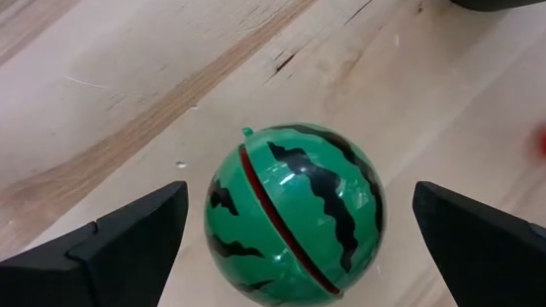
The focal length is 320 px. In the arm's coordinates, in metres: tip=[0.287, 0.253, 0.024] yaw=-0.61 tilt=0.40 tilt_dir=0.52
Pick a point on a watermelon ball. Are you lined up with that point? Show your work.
Watermelon ball: at (295, 205)
Going straight down, the gripper lands at: (308, 198)
Offset right in the picture ≈ -0.010 m
Offset up in the picture ≈ 0.002 m
Picture right, in the arm's axes = (cos(yaw), sin(yaw)) = (cos(-0.61), sin(-0.61)) = (0.820, -0.573)
Picture up, in the arm's axes = (-sin(yaw), cos(yaw)) = (0.573, 0.820)
Move = offset right × picture right + offset up × picture up = -0.010 × (0.820, -0.573) + 0.002 × (0.573, 0.820) = (-0.007, 0.007) m
Target = tip + move = (0.287, 0.253) + (-0.007, 0.007) = (0.280, 0.260) m
Length of the move = √((-0.007)² + 0.007²) = 0.010 m
Lined up (within 0.02 m)? 0.010 < 0.02, so yes
